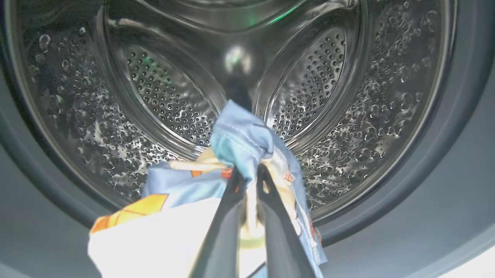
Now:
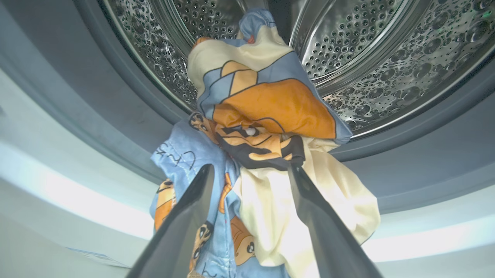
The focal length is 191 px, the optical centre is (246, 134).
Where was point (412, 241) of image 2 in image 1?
out of view
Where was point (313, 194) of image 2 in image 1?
on the gripper
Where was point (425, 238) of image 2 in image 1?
out of view
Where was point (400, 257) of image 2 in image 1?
out of view
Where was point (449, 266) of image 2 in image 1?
out of view
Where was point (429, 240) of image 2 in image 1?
out of view
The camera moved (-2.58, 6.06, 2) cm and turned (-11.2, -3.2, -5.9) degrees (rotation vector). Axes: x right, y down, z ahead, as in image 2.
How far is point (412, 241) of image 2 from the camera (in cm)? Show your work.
Same point in image 1: out of view, so can't triangulate
Estimated depth ~ 16.7 cm
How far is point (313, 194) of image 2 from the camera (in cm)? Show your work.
Same point in image 1: it moves with the camera, so can't triangulate
Estimated depth ~ 8.0 cm
